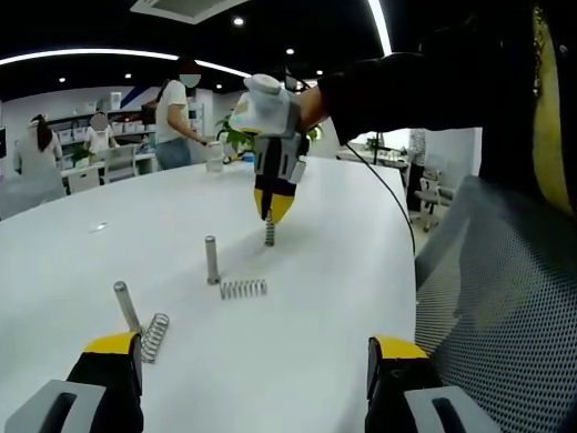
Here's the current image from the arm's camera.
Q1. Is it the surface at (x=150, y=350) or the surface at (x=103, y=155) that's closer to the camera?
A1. surface at (x=150, y=350)

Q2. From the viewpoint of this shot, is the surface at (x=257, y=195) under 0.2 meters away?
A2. no

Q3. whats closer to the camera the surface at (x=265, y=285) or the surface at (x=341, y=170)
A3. surface at (x=265, y=285)

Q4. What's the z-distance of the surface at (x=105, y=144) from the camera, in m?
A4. 2.88

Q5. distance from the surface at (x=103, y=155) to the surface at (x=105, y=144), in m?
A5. 1.03

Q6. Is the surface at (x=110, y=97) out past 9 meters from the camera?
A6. no

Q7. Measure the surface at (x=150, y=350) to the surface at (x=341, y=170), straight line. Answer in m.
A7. 1.26

